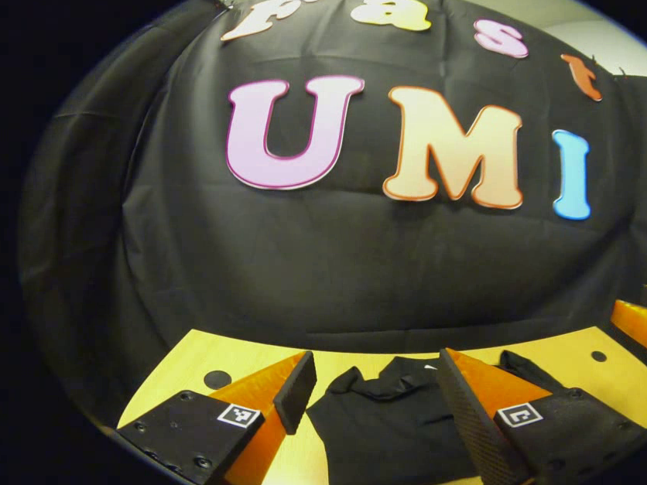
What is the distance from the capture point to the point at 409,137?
0.452m

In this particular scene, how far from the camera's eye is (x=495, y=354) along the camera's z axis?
0.404 metres

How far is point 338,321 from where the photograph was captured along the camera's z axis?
573mm

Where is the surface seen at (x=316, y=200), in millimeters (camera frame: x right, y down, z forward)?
(-16, -99, 508)

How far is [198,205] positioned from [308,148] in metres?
0.314

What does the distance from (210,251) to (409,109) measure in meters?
0.599

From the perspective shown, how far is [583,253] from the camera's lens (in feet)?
1.374

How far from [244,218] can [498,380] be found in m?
0.554

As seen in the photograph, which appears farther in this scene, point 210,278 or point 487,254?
point 210,278

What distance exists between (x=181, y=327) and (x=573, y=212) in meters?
1.291

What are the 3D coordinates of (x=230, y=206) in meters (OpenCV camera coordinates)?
(-0.222, -0.093, 0.544)

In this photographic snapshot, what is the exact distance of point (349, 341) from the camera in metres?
0.586

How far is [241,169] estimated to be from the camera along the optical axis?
0.520m

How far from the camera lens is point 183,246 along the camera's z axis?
1.969 feet

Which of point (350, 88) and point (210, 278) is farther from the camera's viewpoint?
point (210, 278)

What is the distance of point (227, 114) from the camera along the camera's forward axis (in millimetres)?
500

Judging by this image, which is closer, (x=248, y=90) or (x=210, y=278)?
(x=248, y=90)

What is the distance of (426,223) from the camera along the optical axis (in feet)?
1.586

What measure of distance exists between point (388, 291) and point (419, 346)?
210 millimetres

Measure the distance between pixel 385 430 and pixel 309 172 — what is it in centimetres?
54.5

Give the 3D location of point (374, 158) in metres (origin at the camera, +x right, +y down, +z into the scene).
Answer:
(0.097, -0.199, 0.472)
